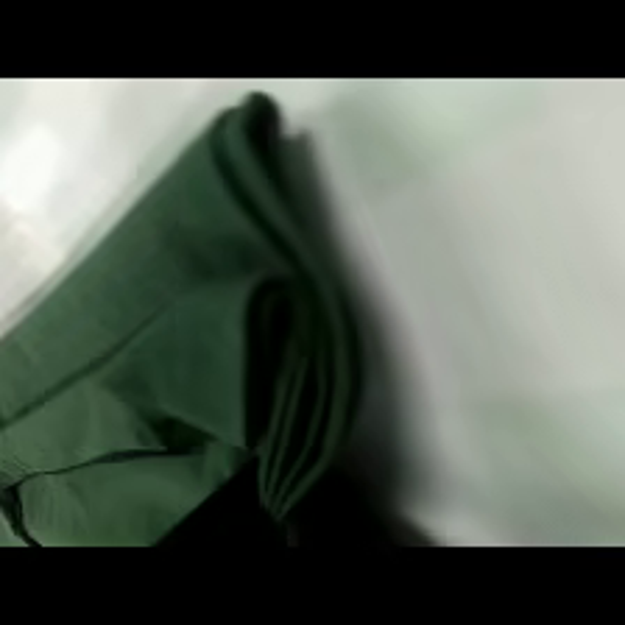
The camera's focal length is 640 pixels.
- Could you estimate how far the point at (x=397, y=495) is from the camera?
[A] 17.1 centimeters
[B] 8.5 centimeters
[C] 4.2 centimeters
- A
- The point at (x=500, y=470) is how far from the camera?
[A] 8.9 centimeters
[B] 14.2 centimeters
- B
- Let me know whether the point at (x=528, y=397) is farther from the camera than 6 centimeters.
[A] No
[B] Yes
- B
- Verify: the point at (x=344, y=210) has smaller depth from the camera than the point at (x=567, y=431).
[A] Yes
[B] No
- B
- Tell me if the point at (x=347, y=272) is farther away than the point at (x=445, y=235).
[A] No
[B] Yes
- B
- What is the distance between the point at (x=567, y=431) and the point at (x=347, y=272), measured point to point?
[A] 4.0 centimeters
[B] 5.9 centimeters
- B
